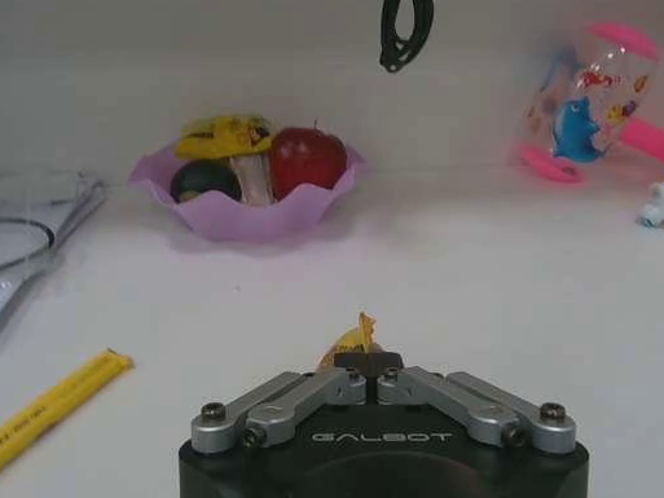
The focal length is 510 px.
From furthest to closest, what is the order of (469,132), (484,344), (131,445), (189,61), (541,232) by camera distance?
1. (469,132)
2. (189,61)
3. (541,232)
4. (484,344)
5. (131,445)

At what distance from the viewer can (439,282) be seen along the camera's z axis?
1.291 feet

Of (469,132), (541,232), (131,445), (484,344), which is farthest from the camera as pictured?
(469,132)

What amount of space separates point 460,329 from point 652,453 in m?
0.127

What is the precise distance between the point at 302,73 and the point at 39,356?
387 millimetres

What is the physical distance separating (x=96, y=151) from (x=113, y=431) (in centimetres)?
39.1

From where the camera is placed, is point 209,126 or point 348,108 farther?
point 348,108

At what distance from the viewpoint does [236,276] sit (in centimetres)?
40.3

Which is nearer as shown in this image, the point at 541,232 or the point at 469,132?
the point at 541,232

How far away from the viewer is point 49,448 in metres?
0.254

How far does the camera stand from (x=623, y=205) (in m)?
0.531

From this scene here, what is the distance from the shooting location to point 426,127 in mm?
612

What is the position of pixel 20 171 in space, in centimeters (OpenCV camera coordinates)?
(-34.5, -8.6, 56.2)

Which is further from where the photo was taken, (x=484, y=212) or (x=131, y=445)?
(x=484, y=212)

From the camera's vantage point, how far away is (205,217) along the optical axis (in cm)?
41.7

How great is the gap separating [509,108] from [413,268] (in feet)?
1.033

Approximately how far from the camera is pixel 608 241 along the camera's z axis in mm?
457

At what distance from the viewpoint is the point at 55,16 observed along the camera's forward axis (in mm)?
498

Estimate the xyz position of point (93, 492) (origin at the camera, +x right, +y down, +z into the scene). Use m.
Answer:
(-0.109, 0.111, 0.233)

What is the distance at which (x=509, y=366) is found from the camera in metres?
0.309

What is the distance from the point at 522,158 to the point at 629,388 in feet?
1.333

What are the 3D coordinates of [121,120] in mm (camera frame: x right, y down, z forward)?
(-230, -140, 553)

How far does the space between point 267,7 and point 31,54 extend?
24.2 cm
